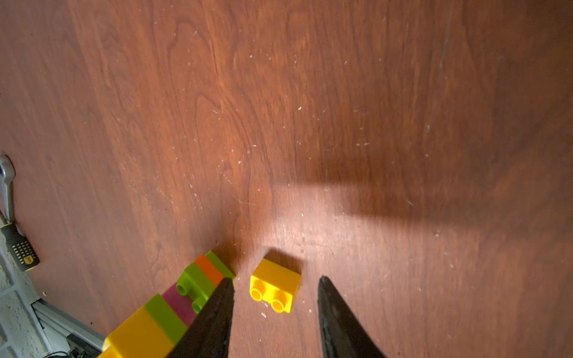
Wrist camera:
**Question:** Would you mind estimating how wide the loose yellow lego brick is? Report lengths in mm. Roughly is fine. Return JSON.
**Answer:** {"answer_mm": 32}

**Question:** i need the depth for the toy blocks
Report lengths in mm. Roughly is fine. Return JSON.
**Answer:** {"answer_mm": 135}

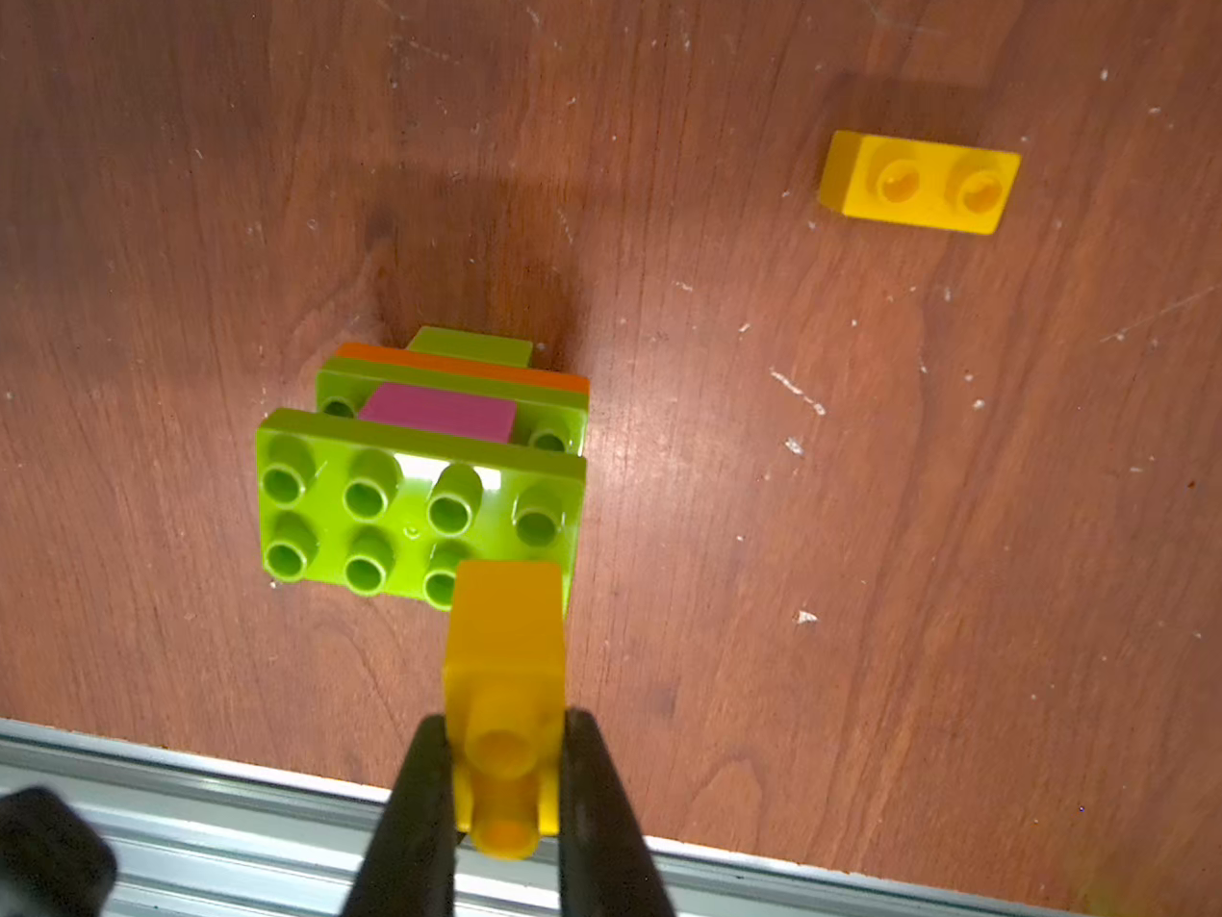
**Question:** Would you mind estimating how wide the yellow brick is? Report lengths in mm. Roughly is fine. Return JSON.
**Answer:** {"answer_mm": 16}

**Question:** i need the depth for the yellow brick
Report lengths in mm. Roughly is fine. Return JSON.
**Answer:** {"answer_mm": 85}

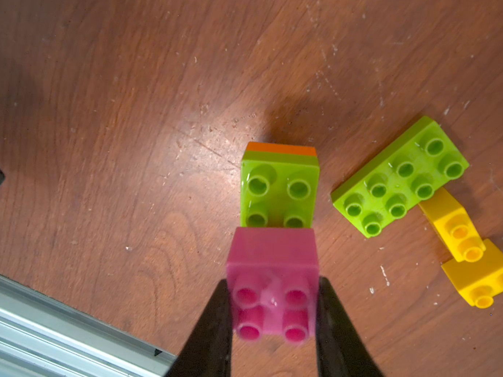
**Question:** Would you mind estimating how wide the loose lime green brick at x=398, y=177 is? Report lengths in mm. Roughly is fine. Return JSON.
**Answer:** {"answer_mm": 34}

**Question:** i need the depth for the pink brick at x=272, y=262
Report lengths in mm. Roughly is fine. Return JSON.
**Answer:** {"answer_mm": 80}

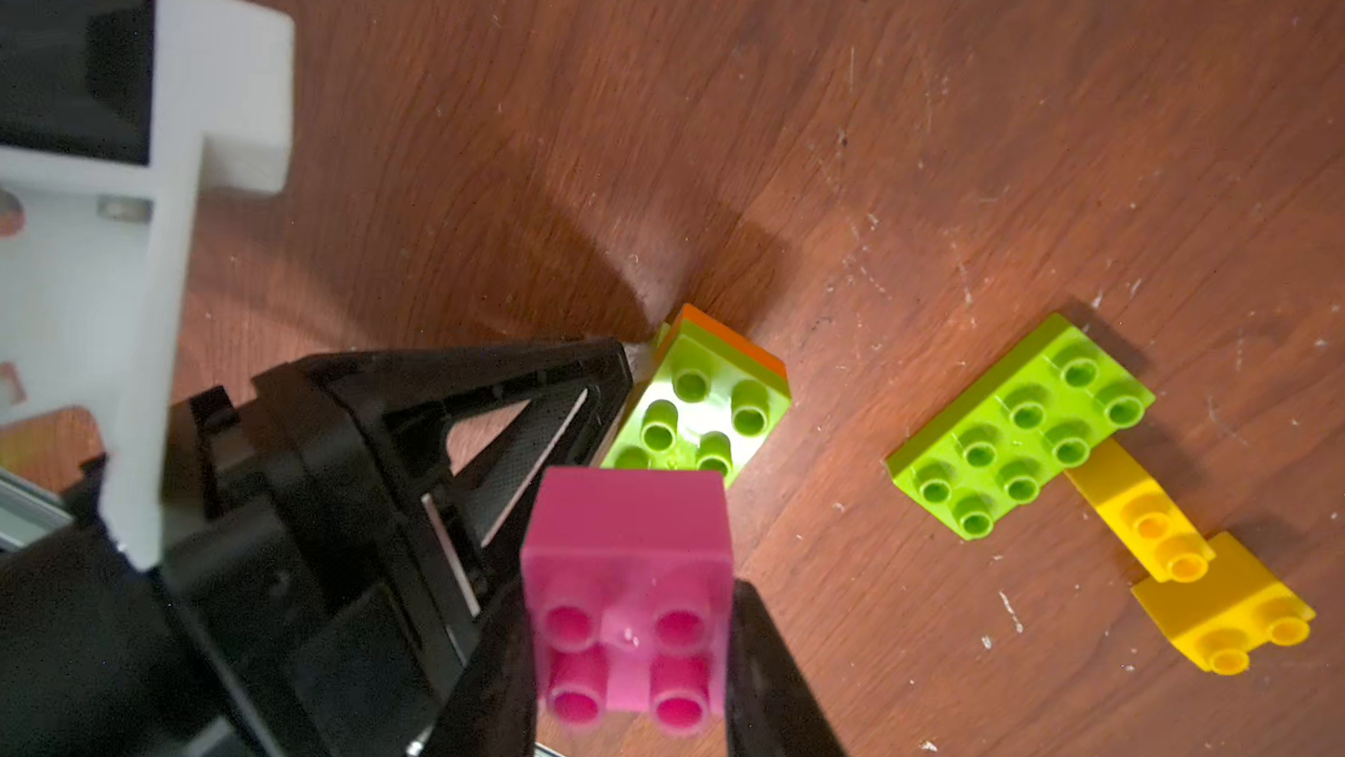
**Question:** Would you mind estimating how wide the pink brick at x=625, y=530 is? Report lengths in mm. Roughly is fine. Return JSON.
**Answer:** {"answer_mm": 30}

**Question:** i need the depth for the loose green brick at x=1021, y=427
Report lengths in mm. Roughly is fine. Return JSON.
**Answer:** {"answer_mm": 153}

